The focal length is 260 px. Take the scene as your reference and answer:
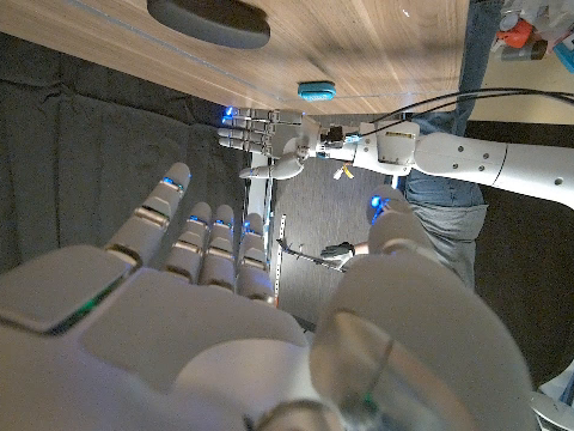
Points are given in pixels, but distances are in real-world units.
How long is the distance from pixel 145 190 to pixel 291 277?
1.746 m

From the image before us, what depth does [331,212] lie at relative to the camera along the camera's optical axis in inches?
82.16

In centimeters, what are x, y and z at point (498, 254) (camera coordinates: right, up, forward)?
(111.5, -19.3, 149.0)

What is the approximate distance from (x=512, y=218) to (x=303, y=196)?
4.125 feet

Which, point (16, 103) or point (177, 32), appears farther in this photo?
point (16, 103)

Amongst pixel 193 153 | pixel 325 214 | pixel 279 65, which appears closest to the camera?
pixel 279 65

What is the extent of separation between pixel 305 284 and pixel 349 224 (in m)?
0.686

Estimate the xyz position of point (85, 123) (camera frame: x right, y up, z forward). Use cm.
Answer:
(-55.0, 23.0, 69.0)

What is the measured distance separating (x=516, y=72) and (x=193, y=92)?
5.728ft

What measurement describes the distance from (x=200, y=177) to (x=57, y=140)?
0.477 metres

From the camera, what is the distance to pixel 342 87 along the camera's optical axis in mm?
669

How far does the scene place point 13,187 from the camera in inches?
23.62

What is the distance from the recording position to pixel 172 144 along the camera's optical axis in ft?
3.040

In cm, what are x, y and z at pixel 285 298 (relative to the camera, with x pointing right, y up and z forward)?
(-2.5, -73.6, 252.0)

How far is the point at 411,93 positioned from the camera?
67.9cm

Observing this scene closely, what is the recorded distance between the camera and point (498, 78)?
5.201 ft

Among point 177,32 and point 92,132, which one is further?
point 92,132

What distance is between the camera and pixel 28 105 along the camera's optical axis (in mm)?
583

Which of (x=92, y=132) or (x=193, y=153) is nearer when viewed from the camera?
(x=92, y=132)

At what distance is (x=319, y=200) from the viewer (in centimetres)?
210.8

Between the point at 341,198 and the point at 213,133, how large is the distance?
4.012ft

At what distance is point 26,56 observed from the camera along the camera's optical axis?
560 millimetres

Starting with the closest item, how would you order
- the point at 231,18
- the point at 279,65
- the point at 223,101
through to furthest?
1. the point at 231,18
2. the point at 279,65
3. the point at 223,101
